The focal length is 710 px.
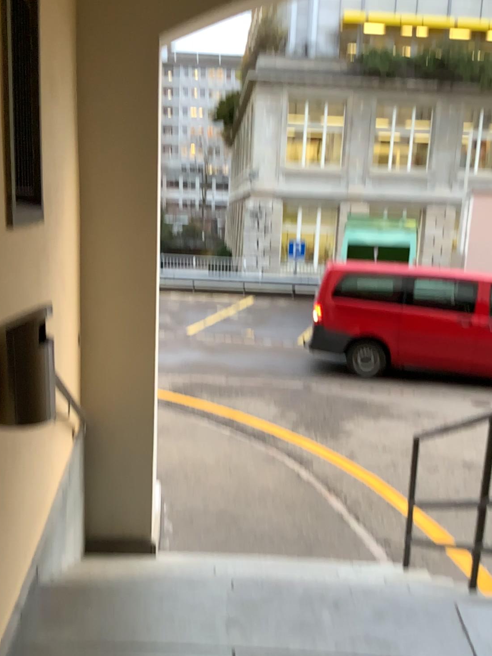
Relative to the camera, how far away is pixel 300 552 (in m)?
4.47

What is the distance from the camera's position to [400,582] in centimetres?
271

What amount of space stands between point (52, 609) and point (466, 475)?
2.17 meters

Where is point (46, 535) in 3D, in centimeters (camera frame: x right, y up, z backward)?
(-80, -83, -280)

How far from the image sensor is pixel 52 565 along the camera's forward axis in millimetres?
2879

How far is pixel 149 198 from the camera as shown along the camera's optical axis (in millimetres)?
4261

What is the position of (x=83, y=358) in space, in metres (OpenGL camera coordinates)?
(-1.03, -0.19, -4.43)

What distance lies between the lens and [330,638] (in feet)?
7.80

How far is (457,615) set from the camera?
256cm

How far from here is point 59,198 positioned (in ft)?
10.7

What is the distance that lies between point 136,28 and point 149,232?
1.15 meters

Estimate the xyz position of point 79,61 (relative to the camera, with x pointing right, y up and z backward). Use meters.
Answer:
(-0.96, 1.54, -4.13)

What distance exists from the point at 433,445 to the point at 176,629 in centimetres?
211

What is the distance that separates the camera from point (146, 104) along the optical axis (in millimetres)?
4150

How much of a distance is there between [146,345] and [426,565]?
6.88ft

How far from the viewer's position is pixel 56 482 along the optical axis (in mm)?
2958
